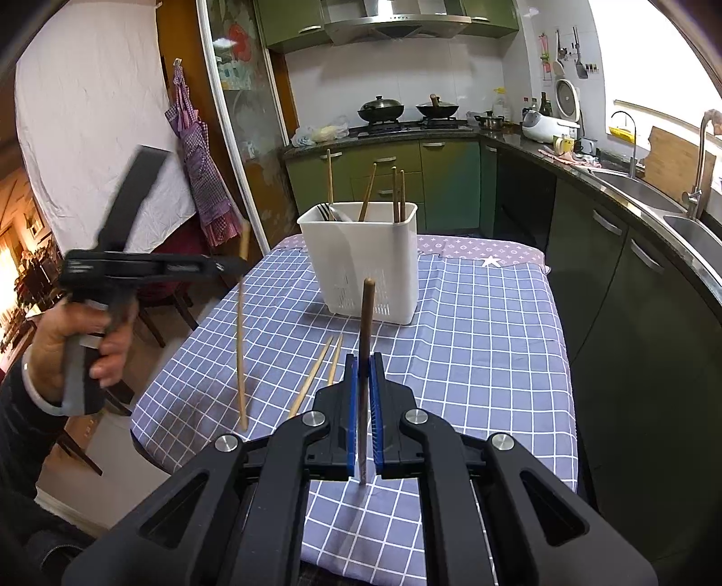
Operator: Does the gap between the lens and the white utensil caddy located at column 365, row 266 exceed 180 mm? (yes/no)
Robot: yes
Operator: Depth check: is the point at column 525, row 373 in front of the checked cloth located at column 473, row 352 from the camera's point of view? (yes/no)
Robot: yes
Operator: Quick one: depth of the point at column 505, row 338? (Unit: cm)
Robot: approximately 33.2 cm
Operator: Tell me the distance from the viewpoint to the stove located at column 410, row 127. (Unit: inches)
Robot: approximately 64.2 in
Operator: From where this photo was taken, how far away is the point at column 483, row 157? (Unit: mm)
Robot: approximately 1441 mm
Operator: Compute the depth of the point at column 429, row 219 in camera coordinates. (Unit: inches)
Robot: approximately 73.4 in
